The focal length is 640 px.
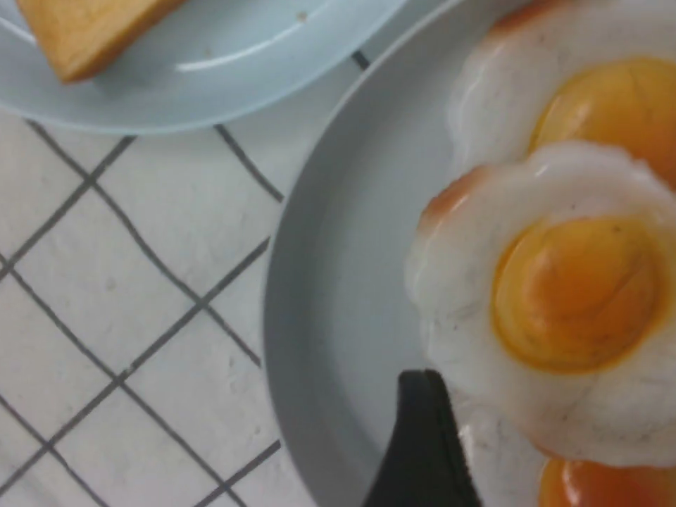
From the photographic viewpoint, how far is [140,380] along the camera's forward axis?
200 mm

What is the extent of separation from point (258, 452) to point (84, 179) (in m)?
0.10

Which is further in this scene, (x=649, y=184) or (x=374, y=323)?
(x=374, y=323)

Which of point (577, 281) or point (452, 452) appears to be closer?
point (452, 452)

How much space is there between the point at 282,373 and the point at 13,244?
94 millimetres

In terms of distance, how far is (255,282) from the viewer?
0.18m

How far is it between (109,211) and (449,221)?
0.326ft

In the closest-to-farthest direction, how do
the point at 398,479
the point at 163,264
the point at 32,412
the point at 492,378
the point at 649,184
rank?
the point at 398,479
the point at 649,184
the point at 492,378
the point at 163,264
the point at 32,412

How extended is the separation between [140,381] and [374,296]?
3.19 inches

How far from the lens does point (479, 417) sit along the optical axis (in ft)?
0.59

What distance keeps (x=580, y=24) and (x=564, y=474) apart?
0.12m

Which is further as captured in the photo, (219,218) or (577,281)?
(219,218)

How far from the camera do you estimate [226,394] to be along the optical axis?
196 millimetres

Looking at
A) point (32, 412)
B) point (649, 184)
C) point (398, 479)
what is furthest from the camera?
point (32, 412)

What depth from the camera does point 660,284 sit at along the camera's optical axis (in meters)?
0.15

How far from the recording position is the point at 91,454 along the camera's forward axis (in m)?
0.21

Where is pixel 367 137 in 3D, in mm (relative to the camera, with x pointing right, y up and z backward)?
(8, 29, -162)

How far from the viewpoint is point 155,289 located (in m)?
0.19

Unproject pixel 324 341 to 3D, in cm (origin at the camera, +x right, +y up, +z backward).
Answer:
(-0.4, -2.5, -18.3)

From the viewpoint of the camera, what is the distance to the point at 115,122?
0.529ft

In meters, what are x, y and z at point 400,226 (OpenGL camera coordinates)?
(0.017, 0.007, -0.172)

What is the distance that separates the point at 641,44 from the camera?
14.7 centimetres

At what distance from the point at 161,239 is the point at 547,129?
10.9 centimetres
